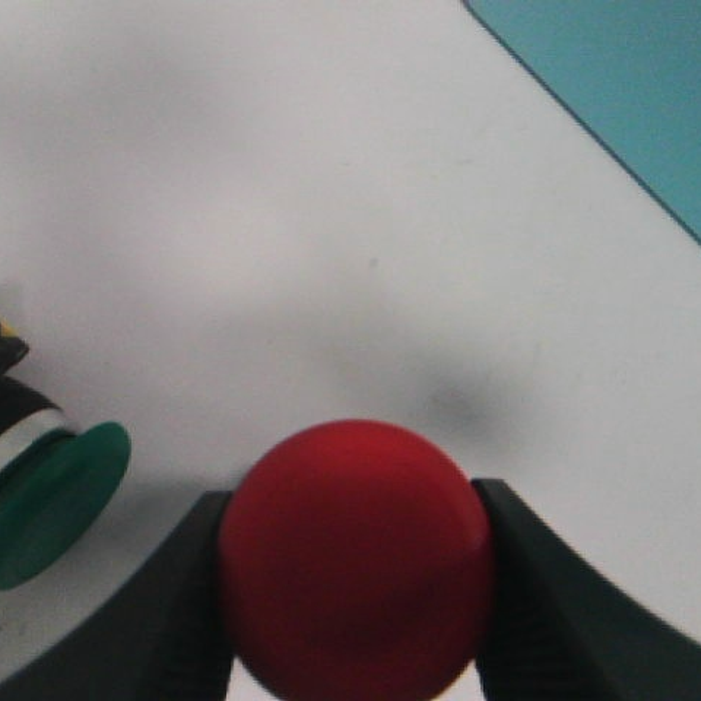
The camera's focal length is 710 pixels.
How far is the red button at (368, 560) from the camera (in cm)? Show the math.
Physical span ≈ 3.3 cm
Edge pixels: (221, 560), (491, 560)
Span in the image = 491 − 221 = 270 px
Depth = focal length × physical span ÷ span in the image = 710 × 3.3 ÷ 270 = 8.7 cm
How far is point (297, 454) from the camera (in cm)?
9.2
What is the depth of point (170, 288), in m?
0.182
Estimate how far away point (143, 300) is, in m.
0.181
